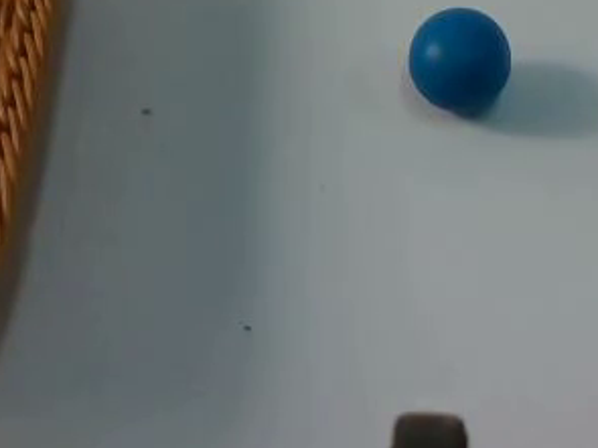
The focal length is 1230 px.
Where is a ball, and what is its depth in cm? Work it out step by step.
Position in the image: (459, 53)
Endpoints: (424, 23), (497, 96)
Span in pixels = √((497 − 424)² + (96 − 23)²) = 103 px
Physical span ≈ 4.3 cm
Distance from the camera = focal length × physical span / span in pixels = 1230 × 4.3 / 103 = 51.3 cm
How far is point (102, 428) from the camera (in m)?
0.432
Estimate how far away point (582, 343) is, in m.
0.451
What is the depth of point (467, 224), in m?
0.488
